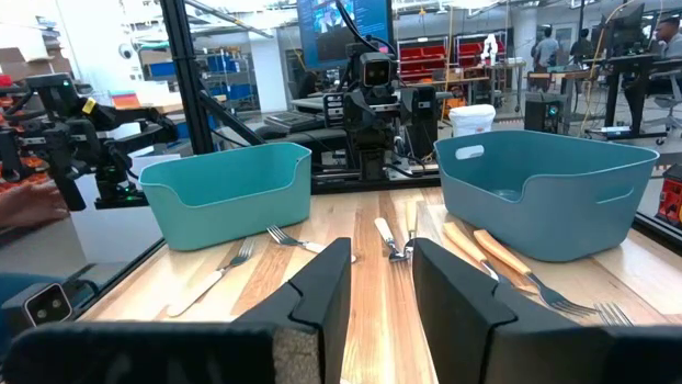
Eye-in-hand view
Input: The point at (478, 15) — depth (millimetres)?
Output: 4286 millimetres
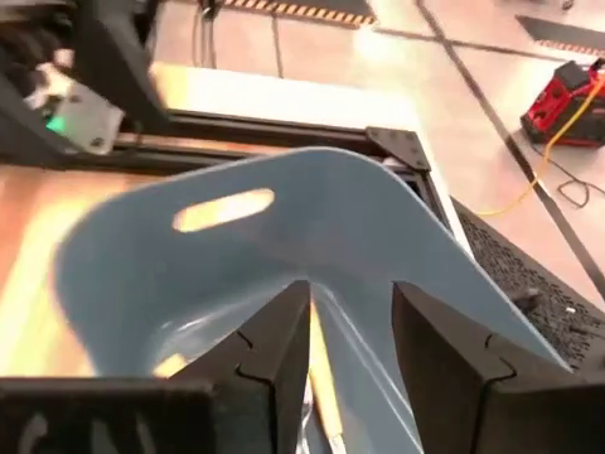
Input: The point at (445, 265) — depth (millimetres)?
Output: 235 millimetres
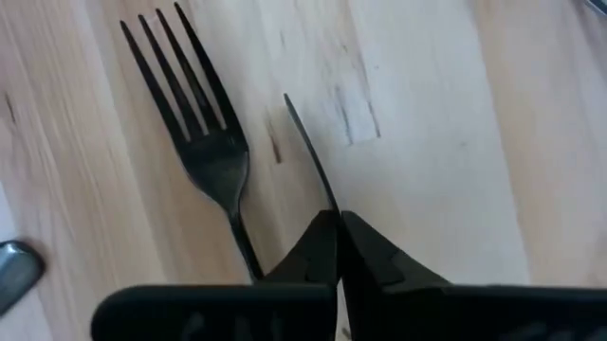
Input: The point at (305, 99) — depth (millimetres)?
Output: 105 millimetres
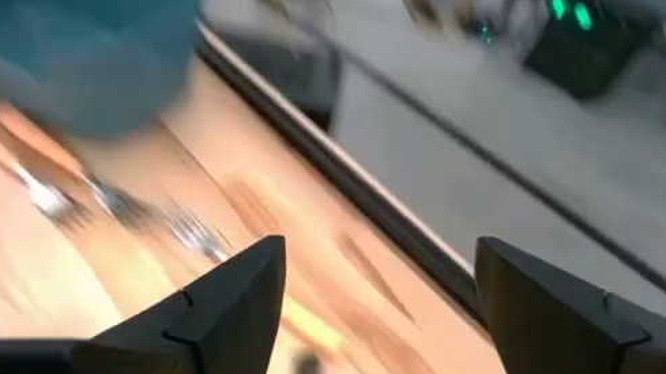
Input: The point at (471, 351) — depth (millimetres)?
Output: 364 millimetres
